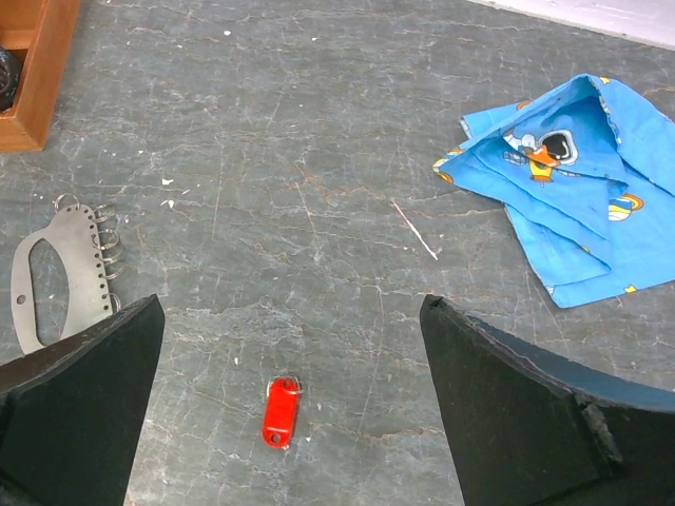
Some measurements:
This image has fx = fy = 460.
distance from camera to the spot at pixel [62, 212]? Answer: 39.2 cm
Hey, which is nearer the camera, the spot at pixel [364, 322] or the spot at pixel [520, 88]? Answer: the spot at pixel [364, 322]
Would the spot at pixel [37, 82] be more than 20 cm from the camera in this shot? Return a boolean. Answer: true
Which one is farther, camera-wise: the spot at pixel [61, 268] or the spot at pixel [661, 105]? Answer: the spot at pixel [661, 105]
how far apart the spot at pixel [61, 268] and the spot at pixel [37, 82] Answer: 19.2 cm
Can you estimate how far the spot at pixel [661, 105] is from the spot at pixel [364, 322]? Answer: 38.1 cm
Not the pixel distance, the real one: how far is the spot at pixel [178, 163] from the spot at pixel [520, 88]? Answer: 35.4 cm
